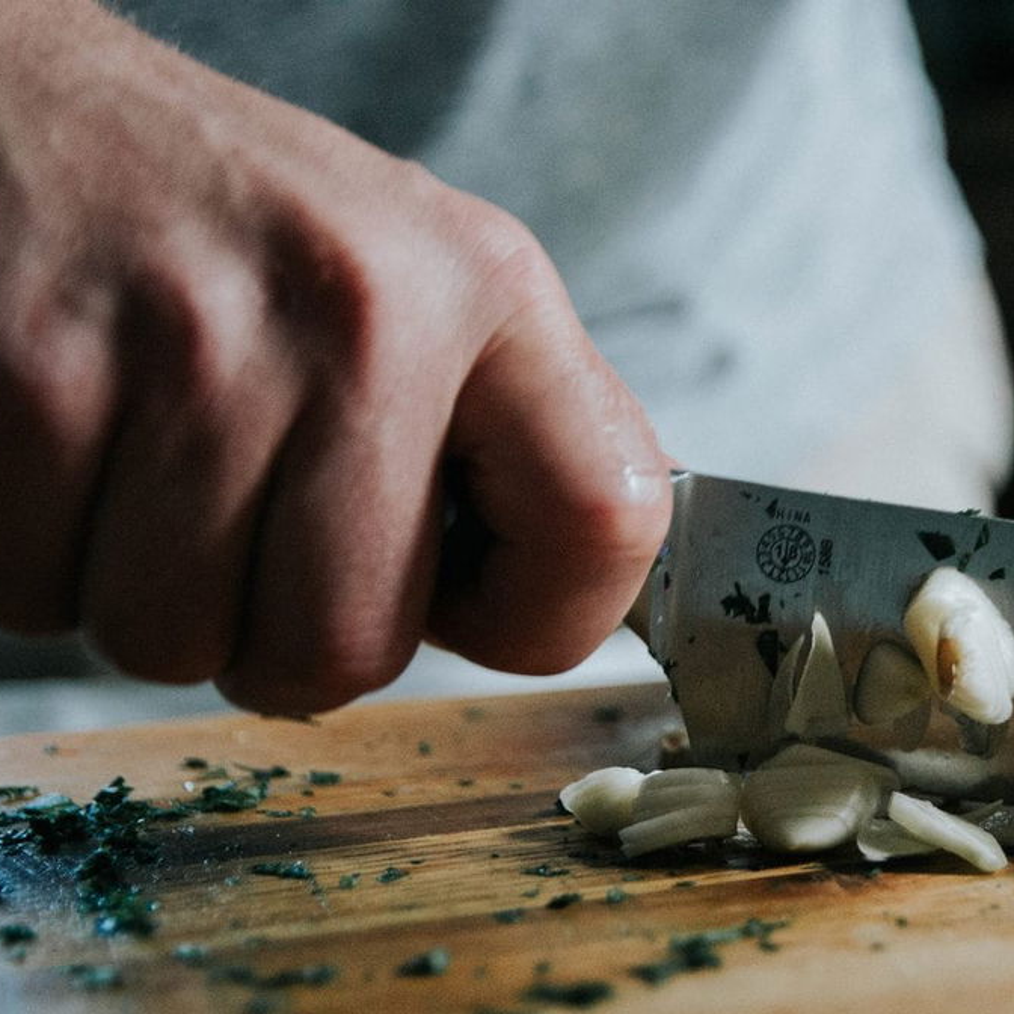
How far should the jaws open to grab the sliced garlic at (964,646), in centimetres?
Approximately 1.6 centimetres.
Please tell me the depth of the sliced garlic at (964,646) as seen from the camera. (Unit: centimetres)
Approximately 40.8 centimetres.
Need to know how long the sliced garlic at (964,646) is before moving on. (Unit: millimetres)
Approximately 28 millimetres.
